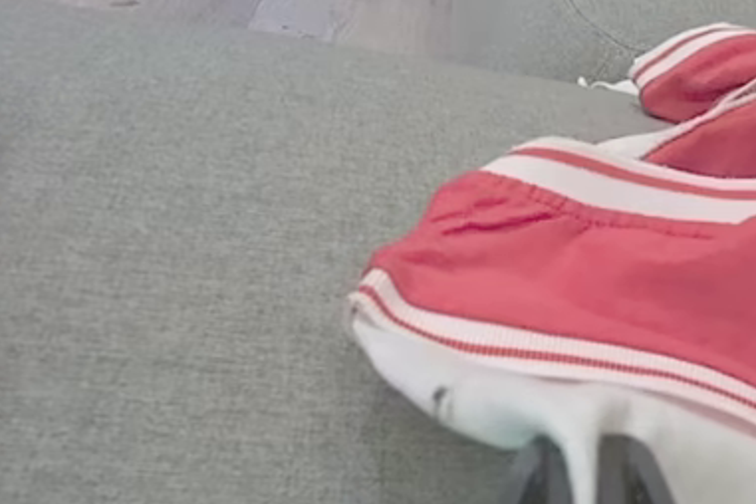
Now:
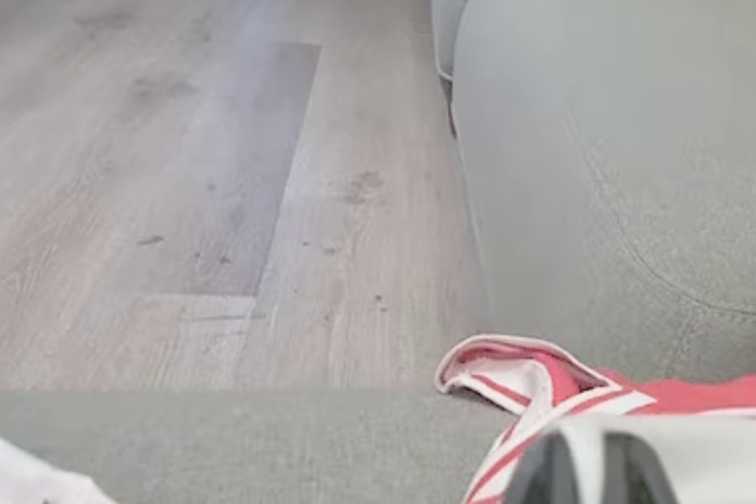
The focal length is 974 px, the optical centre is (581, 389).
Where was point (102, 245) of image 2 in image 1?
[75, 1]
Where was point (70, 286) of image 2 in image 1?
hidden
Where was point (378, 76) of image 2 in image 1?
out of view
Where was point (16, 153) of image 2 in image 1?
out of view
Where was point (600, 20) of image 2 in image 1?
out of view
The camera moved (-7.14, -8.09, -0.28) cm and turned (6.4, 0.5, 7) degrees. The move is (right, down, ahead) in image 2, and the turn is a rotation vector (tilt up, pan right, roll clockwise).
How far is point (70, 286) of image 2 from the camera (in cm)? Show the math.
In image 1: hidden, so can't triangulate
Depth ≈ 111.4 cm
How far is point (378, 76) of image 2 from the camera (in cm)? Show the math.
In image 1: out of view, so can't triangulate
Depth ≈ 198.4 cm
